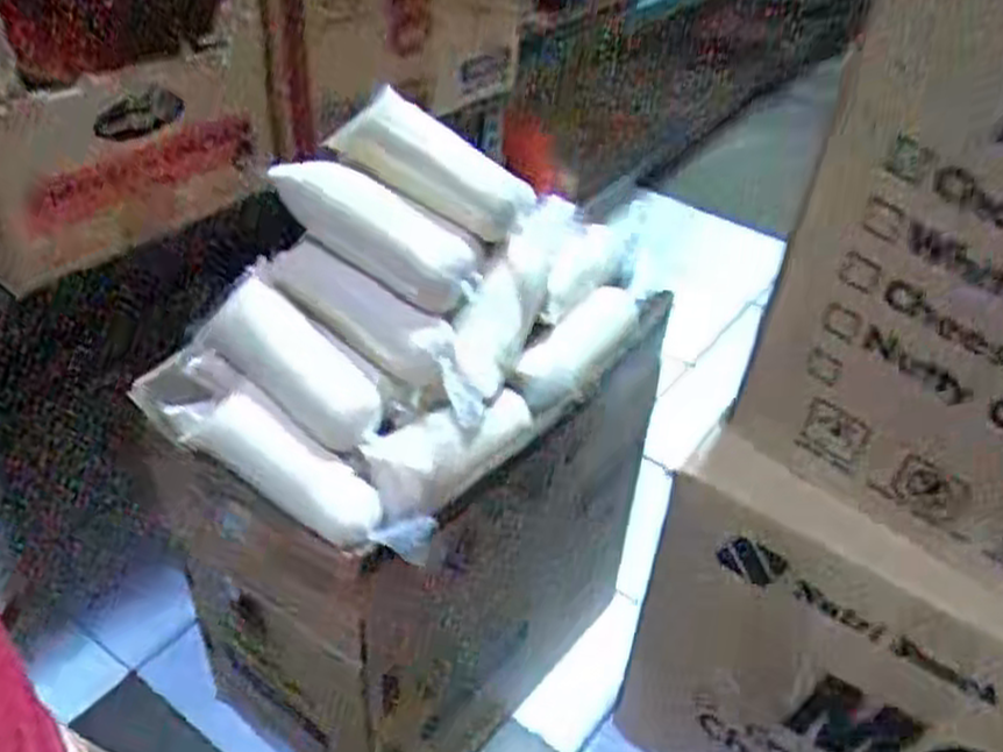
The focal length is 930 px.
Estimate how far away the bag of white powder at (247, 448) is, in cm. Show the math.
Endpoints: (156, 366), (369, 543)
Actual size ≈ 17.9 cm
Size in the image = √((369 − 156)² + (543 − 366)²) = 277 px
Distance from the camera = focal length × actual size / size in the image = 930 × 17.9 / 277 = 60.1 cm
